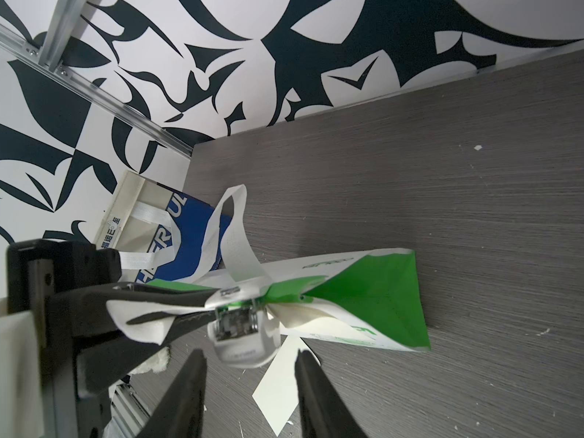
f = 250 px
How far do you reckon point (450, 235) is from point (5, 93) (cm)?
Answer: Around 86.9 centimetres.
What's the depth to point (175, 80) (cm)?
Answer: Around 52.0 centimetres.
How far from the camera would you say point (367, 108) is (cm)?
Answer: Around 46.8 centimetres.
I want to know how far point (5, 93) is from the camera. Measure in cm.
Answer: Around 44.8 centimetres.
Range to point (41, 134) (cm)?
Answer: Around 50.1 centimetres.
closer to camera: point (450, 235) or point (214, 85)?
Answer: Point (450, 235).
